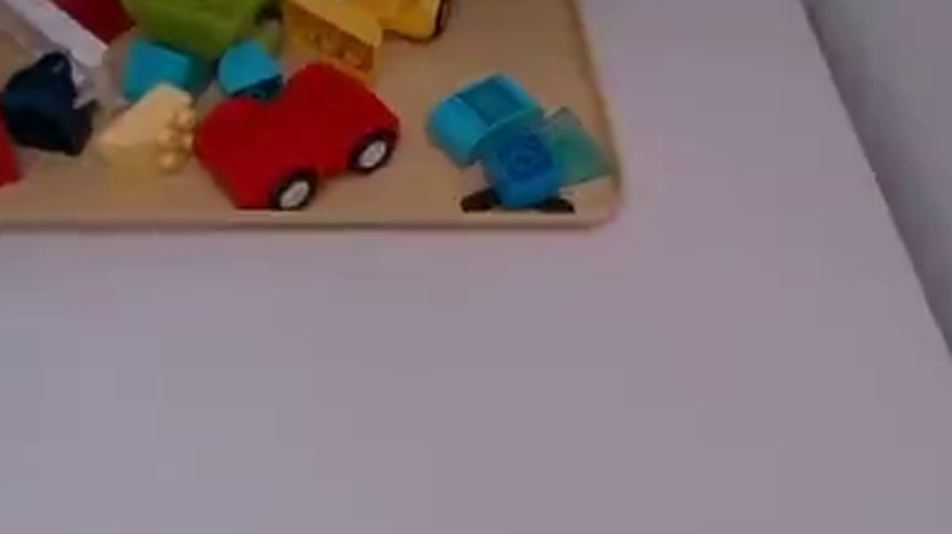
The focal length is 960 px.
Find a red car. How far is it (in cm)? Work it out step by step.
Position in the image: (268, 151)
Endpoints: (215, 179), (375, 97)
Apparent size = sqrt((375 - 215)^2 + (179 - 97)^2) = 180 px
Real size: about 9.2 cm
Distance = focal length * real size / apparent size = 960 * 9.2 / 180 = 49.1 cm
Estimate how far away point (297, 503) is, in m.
0.392
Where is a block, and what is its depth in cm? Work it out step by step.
Position in the image: (149, 139)
Endpoints: (121, 166), (193, 103)
Apparent size = sqrt((193 - 121)^2 + (166 - 103)^2) = 96 px
Real size: about 4.5 cm
Distance = focal length * real size / apparent size = 960 * 4.5 / 96 = 45.0 cm
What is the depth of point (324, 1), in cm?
53.0
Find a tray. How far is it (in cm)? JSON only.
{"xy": [516, 25], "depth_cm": 60.1}
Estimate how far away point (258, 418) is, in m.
0.412
